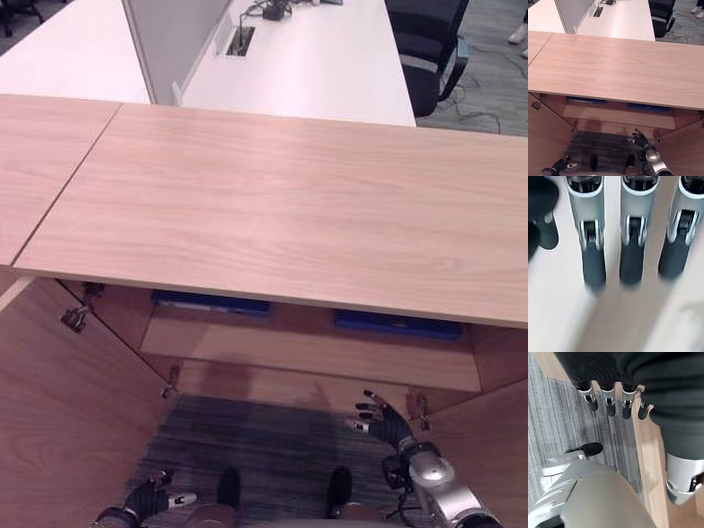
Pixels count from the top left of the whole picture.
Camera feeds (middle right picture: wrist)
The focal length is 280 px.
estimated 3D distance, the spot at <692, 228> to the spot at <691, 195> (mm): 25
nearer of the spot at <630, 215> and the spot at <548, 343>: spot at <630, 215>
the spot at <641, 337> camera depth (mm): 667
Euclidean distance the spot at <636, 180> to the spot at <548, 343> (mm): 248
camera distance the spot at <692, 228> minus the spot at <636, 180> (mm): 24
